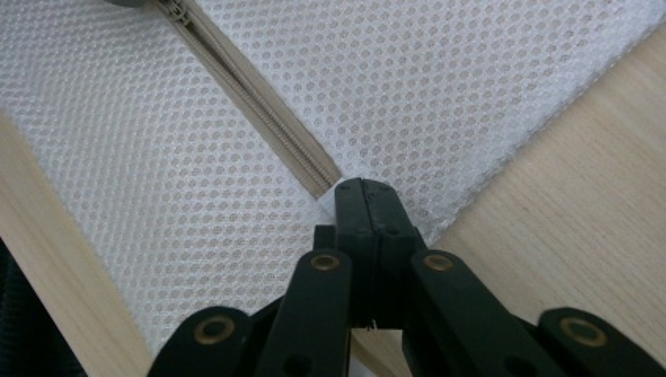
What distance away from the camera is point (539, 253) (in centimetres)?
10.4

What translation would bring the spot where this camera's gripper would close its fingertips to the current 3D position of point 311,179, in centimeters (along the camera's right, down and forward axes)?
(-1.6, -0.9, 0.2)

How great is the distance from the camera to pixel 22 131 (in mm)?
134

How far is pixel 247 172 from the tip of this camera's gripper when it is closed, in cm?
4.0

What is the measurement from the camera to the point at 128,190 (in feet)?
0.405

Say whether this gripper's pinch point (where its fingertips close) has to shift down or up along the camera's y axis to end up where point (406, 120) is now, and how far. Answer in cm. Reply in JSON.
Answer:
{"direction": "up", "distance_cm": 2.9}

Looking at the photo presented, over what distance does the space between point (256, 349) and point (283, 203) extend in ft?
0.199

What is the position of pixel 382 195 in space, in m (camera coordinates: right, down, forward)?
(0.013, 0.002, 0.086)

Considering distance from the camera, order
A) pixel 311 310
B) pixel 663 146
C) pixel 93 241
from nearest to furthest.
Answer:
1. pixel 311 310
2. pixel 663 146
3. pixel 93 241

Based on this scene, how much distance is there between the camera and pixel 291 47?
12.0 centimetres

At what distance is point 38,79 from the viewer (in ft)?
0.444

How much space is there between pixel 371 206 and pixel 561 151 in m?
0.070

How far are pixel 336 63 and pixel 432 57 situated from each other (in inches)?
1.26

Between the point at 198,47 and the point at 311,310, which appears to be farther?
the point at 198,47

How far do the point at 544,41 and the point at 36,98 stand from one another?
0.187 m

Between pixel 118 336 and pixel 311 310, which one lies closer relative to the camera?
pixel 311 310

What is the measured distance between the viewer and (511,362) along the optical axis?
0.046 meters

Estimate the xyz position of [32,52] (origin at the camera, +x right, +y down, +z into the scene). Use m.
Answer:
(-0.121, -0.055, 0.137)

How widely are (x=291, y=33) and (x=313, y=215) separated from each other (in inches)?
2.57

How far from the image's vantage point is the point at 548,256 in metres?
0.104

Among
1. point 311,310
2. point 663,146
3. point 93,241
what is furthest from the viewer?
point 93,241

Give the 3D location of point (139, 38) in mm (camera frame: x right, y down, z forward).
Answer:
(-75, -58, 131)

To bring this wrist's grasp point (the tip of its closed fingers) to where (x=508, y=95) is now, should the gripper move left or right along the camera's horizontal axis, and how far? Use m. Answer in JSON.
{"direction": "right", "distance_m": 0.047}

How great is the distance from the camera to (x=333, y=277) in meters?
0.064

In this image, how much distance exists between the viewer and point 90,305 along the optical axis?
121mm

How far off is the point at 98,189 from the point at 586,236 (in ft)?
0.546

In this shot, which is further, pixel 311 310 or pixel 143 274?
pixel 143 274
